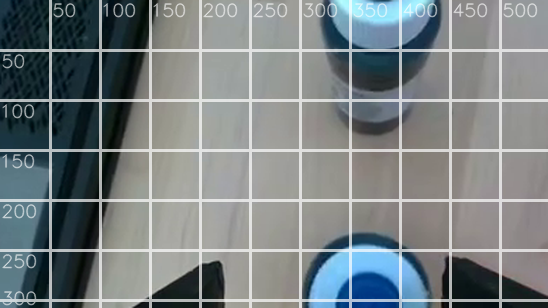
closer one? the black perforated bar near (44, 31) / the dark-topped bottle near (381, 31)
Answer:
The dark-topped bottle
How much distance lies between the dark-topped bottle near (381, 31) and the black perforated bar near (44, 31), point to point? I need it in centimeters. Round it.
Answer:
17 cm
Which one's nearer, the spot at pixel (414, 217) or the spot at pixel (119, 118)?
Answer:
The spot at pixel (414, 217)
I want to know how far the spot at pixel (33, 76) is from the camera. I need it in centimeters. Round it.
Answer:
22 cm
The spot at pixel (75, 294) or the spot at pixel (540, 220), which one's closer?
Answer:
The spot at pixel (540, 220)
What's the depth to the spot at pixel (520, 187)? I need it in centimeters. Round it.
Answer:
18 cm
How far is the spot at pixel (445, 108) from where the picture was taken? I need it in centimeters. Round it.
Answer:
19 cm
